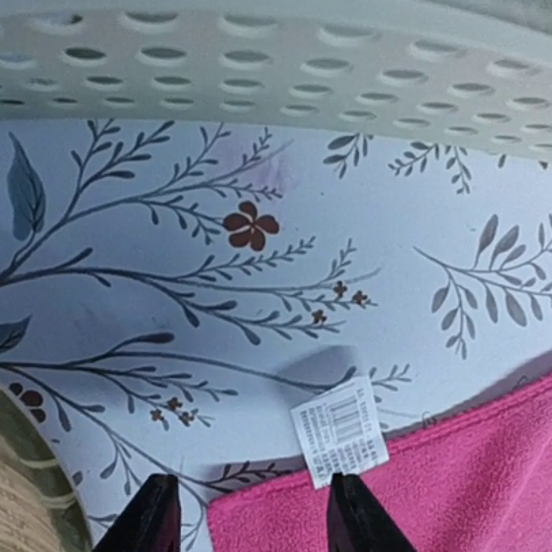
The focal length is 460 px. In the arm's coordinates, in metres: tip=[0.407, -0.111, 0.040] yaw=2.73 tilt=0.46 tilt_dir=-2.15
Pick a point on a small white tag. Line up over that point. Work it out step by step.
Small white tag: at (336, 426)
Where the gripper would land: (244, 433)
Error right in the picture ≈ 0.028 m
Error up in the picture ≈ 0.001 m
Picture right, in the arm's axes = (cos(yaw), sin(yaw)) = (cos(2.73), sin(2.73)) = (-0.916, 0.400)
Picture up, in the arm's axes = (-sin(yaw), cos(yaw)) = (-0.400, -0.916)
Move = error right × picture right + error up × picture up = 0.028 × (-0.916, 0.400) + 0.001 × (-0.400, -0.916) = (-0.026, 0.010) m
New position = tip + move = (0.407, -0.111) + (-0.026, 0.010) = (0.381, -0.101) m
Distance to move = √((-0.026)² + 0.010²) = 0.028 m
Already lined up (within 0.02 m)? 0.028 ≥ 0.02, so no
